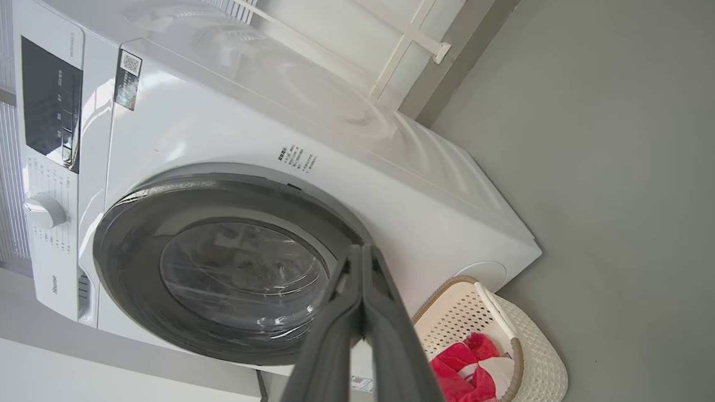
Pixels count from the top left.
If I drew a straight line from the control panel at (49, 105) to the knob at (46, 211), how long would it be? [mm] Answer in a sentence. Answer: Measured in 3D, the distance from the control panel at (49, 105) to the knob at (46, 211) is 167 mm.
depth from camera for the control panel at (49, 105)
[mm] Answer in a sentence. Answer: From the viewpoint of this photo, the control panel at (49, 105) is 369 mm away.
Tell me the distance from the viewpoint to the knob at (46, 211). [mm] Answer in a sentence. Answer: Seen from the camera, the knob at (46, 211) lies at a depth of 430 mm.
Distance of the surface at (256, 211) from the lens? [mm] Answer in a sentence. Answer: Seen from the camera, the surface at (256, 211) lies at a depth of 418 mm.
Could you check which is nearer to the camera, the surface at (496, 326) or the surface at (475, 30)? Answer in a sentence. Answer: Checking the surface at (496, 326) against the surface at (475, 30), the one with less depth is the surface at (496, 326).
